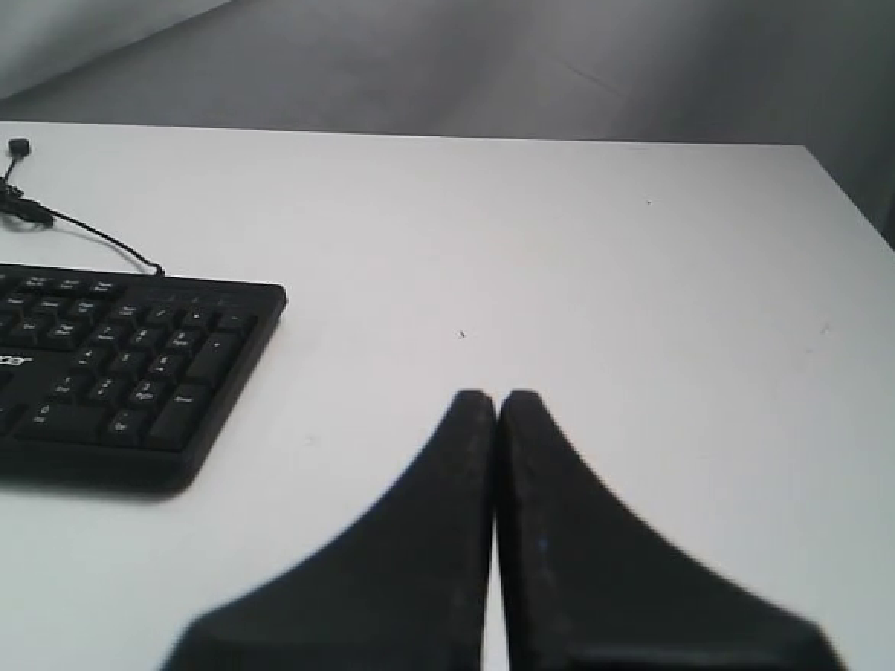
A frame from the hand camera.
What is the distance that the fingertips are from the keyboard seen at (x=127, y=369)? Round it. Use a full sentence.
Distance from the claw tips to the keyboard seen at (x=127, y=369) is estimated at 30 centimeters.
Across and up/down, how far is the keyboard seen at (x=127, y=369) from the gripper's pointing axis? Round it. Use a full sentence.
It's 17 centimeters left and 10 centimeters down in the gripper's frame.
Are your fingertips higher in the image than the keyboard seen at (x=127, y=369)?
No.
